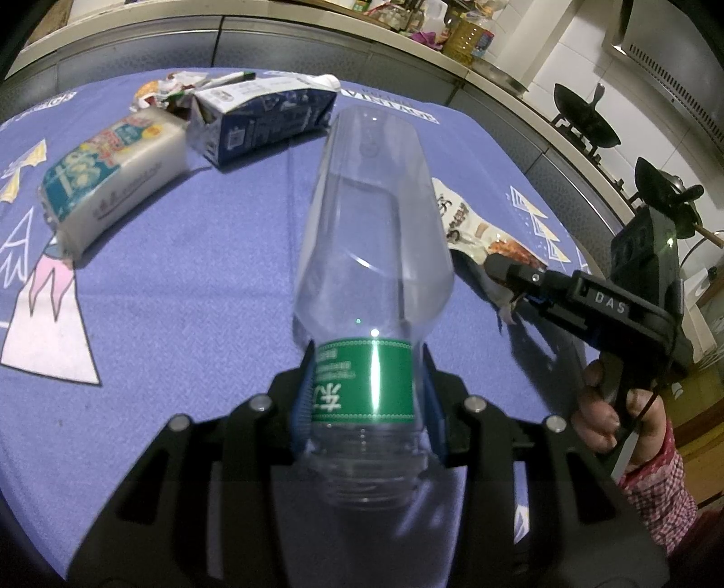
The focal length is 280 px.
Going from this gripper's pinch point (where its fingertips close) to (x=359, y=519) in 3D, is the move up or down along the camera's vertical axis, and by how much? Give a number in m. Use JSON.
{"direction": "down", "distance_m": 0.064}

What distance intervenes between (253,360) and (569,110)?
1046 mm

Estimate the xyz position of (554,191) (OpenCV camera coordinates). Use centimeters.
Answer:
(51.1, -25.9, 60.1)

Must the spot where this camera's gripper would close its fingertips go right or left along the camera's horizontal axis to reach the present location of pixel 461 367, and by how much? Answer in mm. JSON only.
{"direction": "right", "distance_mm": 55}

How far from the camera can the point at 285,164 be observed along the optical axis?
18.4 cm

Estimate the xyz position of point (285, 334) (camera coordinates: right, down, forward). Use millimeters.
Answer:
(-37, 22, 121)

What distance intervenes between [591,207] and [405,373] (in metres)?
0.75

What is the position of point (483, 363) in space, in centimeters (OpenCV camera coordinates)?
(7.3, 4.7, 15.8)

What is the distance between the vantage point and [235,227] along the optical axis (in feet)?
0.46

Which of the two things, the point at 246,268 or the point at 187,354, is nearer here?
the point at 187,354

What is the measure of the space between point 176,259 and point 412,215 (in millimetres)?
116

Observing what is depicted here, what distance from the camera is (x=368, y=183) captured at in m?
0.12

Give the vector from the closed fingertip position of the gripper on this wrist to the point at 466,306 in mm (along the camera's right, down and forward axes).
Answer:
(66, -22, 46)

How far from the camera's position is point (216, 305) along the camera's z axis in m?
0.12

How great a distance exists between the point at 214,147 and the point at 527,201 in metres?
0.40

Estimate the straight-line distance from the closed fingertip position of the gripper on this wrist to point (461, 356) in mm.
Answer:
61

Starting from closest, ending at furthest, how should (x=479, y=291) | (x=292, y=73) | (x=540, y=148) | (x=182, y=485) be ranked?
(x=182, y=485) → (x=479, y=291) → (x=292, y=73) → (x=540, y=148)

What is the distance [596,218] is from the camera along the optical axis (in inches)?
20.53

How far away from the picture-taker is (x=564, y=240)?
1.082ft

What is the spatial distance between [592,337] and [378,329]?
18.4 centimetres

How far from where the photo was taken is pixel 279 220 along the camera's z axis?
15.4 centimetres

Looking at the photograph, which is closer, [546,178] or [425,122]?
[425,122]

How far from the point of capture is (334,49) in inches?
18.78

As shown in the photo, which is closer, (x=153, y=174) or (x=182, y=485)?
(x=182, y=485)

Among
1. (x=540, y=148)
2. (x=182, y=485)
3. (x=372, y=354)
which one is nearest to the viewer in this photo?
(x=182, y=485)

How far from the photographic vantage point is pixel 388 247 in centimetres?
10.5

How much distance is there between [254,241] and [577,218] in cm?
76.5
